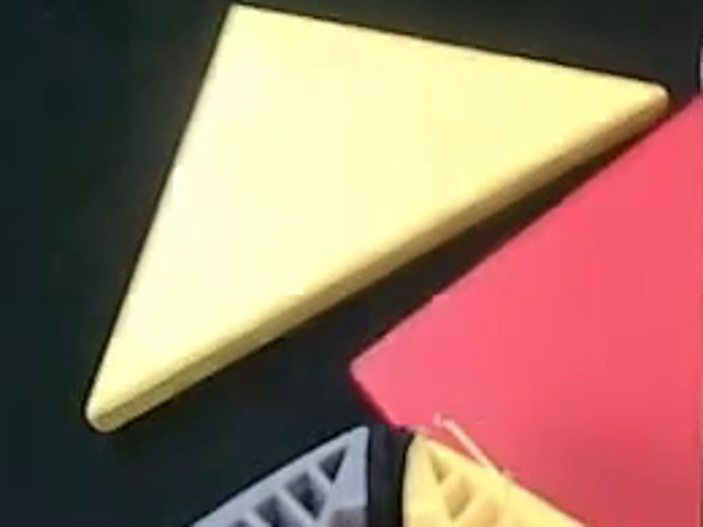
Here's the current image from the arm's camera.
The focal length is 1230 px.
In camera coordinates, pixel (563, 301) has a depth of 18.0 centimeters.
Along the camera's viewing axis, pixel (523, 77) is 19.7 centimeters out.
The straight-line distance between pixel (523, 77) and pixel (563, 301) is 4.0 centimeters.
